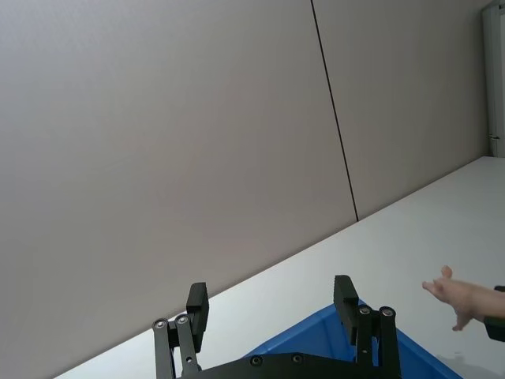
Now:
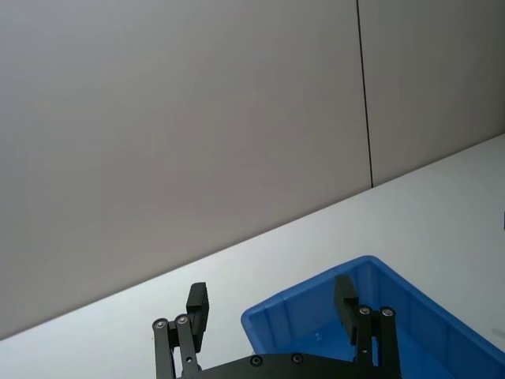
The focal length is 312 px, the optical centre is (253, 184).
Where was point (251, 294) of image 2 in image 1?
[242, 343]
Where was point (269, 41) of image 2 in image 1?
[243, 93]
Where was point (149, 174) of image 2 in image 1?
[135, 228]
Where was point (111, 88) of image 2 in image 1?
[94, 150]
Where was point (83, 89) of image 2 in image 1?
[67, 153]
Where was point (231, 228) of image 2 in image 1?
[221, 274]
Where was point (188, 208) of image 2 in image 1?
[177, 258]
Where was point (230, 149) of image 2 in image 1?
[213, 197]
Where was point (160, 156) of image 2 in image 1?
[145, 210]
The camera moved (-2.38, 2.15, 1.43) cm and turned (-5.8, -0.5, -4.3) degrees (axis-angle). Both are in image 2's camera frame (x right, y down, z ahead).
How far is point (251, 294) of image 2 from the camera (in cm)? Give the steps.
Match in image 1: (242, 343)
Lens distortion: small
With the camera's turn undone = (242, 343) rotated by (5.8, 0.5, 4.3) degrees = (235, 304)
Parallax in x = 235 − 251 = -16 px
Pixels from centre = 235 − 253 = -18 px
Depth = (focal length × move right − pixels from centre × move ahead) / parallax = (312 × (-2.38) − (-18) × 1.43) / (-16) = (-742.56 − (-25.74)) / (-16) = -716.82 / (-16) = 44.8 cm
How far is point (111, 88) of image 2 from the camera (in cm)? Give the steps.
Match in image 1: (94, 150)
Lens distortion: small
With the camera's turn undone = (94, 150) rotated by (5.8, 0.5, 4.3) degrees = (99, 106)
Parallax in y = 106 − 88 = 18 px
Pixels from centre = 106 − 184 = -78 px
Depth = (focal length × move down − pixels from centre × move ahead) / parallax = (312 × 2.15 − (-78) × 1.43) / 18 = (670.8 − (-111.54)) / 18 = 782.34 / 18 = 43.5 cm
